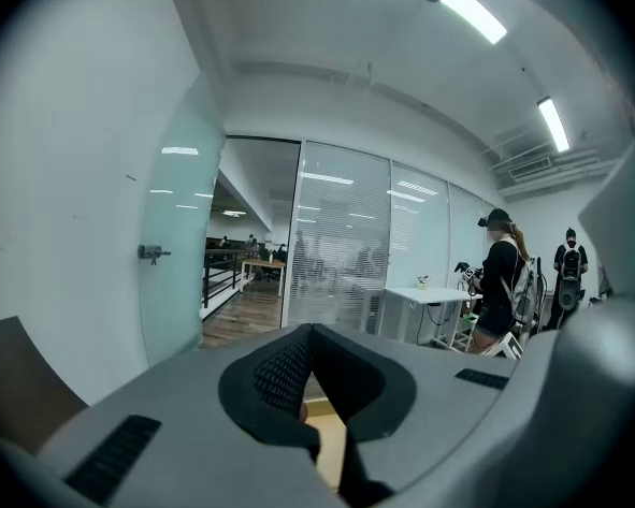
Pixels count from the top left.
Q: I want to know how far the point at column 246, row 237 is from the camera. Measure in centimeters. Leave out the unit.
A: 393.5
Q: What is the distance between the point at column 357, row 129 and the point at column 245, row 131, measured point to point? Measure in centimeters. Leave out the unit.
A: 156.5
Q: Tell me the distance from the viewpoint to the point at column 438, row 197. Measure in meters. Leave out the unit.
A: 2.297
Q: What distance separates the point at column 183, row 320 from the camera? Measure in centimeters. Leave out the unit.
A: 123.9
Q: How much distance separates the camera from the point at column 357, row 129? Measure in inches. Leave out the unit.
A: 78.8
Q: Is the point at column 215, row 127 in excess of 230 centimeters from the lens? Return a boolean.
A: False
